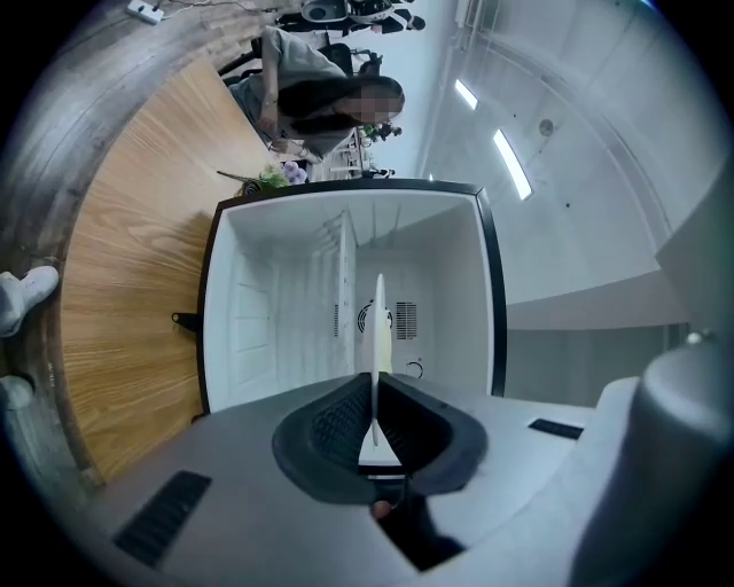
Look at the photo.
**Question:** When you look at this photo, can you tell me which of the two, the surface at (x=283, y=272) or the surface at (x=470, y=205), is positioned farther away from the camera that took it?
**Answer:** The surface at (x=283, y=272)

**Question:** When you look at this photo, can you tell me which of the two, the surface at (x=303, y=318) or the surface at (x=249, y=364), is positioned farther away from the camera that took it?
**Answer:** The surface at (x=303, y=318)

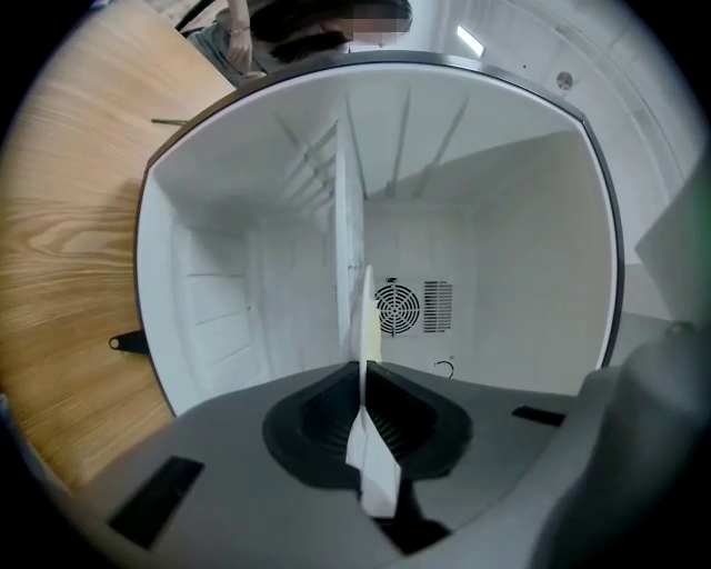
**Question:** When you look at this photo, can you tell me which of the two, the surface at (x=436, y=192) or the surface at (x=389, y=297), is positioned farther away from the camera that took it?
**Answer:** The surface at (x=389, y=297)

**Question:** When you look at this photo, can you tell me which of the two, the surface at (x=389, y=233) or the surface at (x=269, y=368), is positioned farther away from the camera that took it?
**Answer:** The surface at (x=269, y=368)

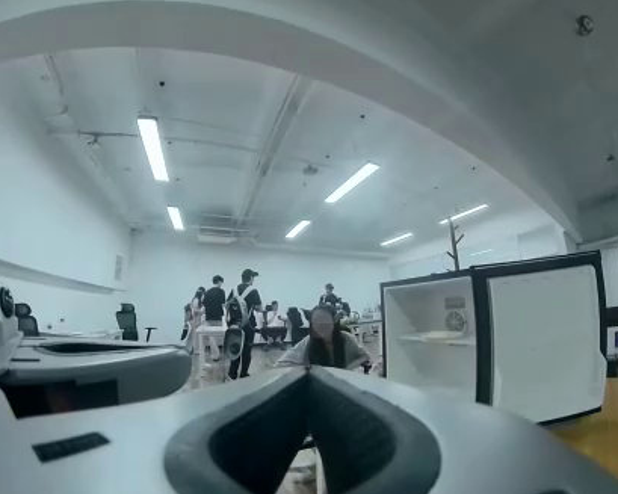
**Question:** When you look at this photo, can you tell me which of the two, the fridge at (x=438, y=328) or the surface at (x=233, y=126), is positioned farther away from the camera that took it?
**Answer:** The surface at (x=233, y=126)

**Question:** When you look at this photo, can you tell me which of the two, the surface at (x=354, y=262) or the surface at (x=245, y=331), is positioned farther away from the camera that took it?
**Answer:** The surface at (x=354, y=262)

